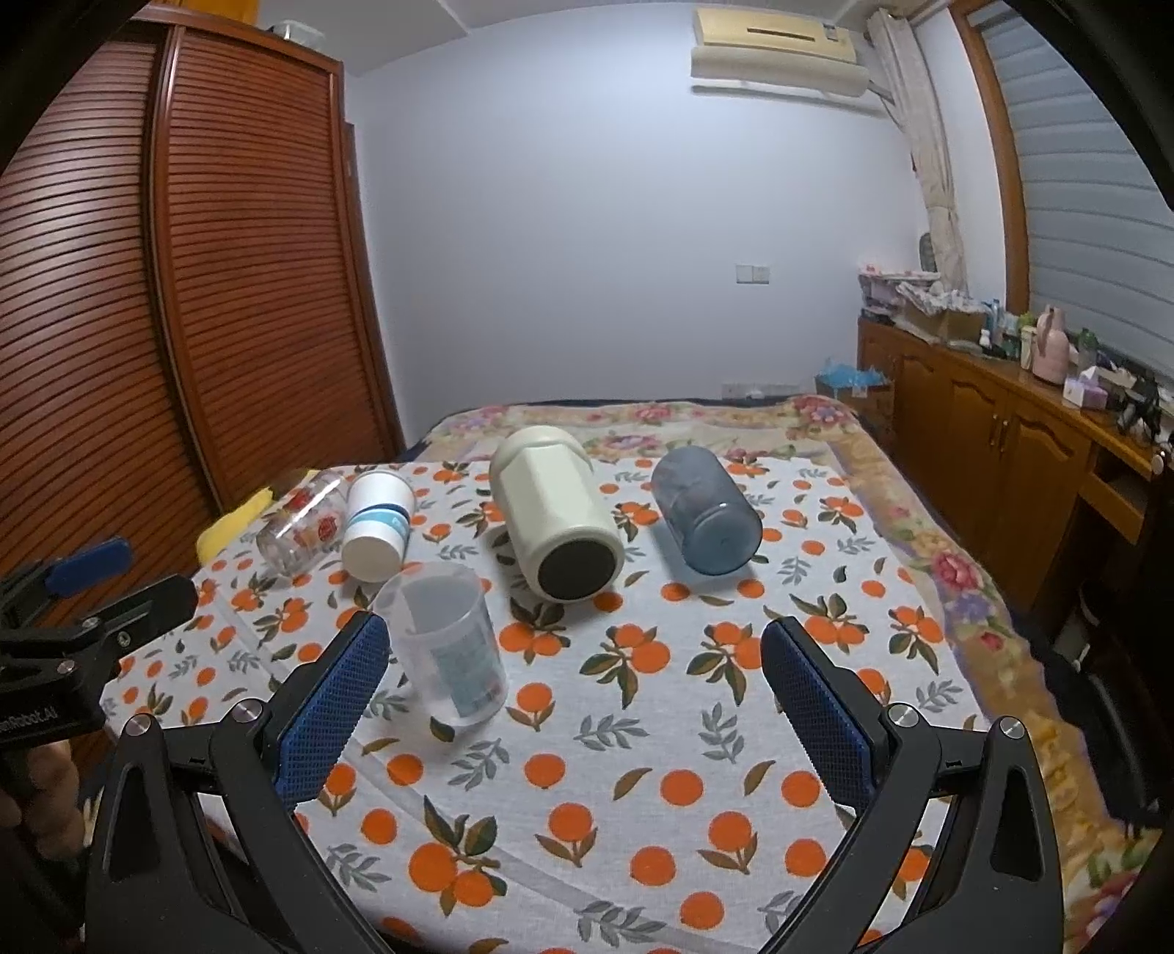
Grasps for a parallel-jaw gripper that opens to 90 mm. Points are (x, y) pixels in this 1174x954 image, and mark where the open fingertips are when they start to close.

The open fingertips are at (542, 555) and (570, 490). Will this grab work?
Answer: No

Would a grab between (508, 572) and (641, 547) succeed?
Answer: No

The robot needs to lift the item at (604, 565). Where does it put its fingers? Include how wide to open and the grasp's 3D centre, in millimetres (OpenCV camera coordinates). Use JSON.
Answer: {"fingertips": [[495, 516], [609, 492]], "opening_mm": 90, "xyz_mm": [-16, 13, 341]}

